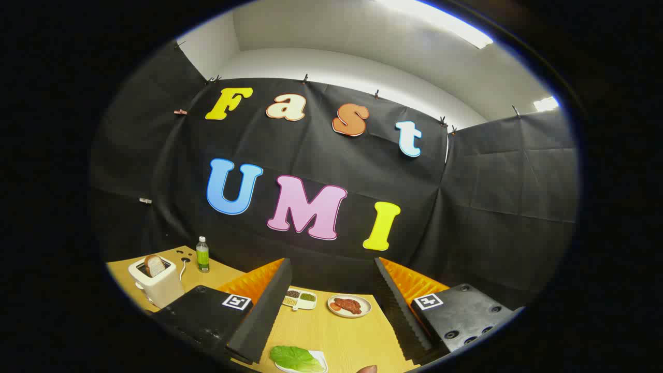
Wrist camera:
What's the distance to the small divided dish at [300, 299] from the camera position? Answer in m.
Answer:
About 0.576 metres
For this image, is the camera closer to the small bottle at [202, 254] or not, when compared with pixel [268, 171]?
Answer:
Yes
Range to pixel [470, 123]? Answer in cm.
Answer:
About 119.8 centimetres
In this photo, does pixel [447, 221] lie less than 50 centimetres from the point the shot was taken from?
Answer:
No
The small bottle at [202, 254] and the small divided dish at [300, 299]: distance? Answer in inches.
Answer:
About 19.3 inches
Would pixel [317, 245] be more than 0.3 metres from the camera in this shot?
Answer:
Yes
